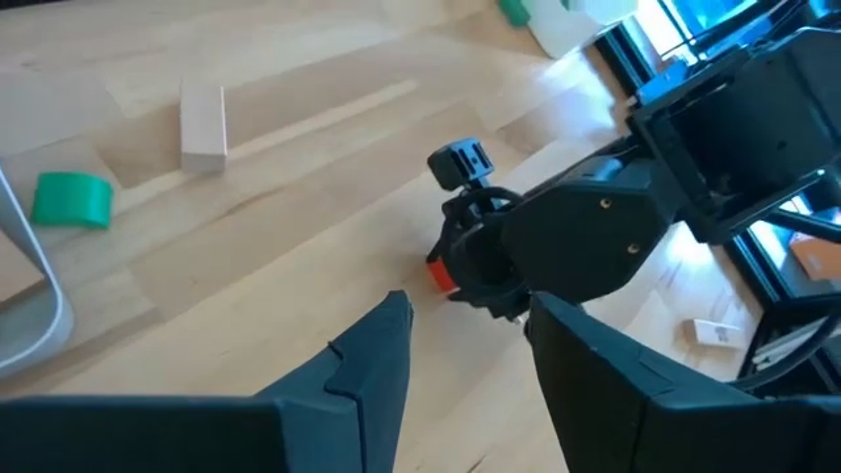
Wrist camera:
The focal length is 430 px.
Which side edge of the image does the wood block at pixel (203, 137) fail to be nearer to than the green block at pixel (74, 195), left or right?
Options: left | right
left
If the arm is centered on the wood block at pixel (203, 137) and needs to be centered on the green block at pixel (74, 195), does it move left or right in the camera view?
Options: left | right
left
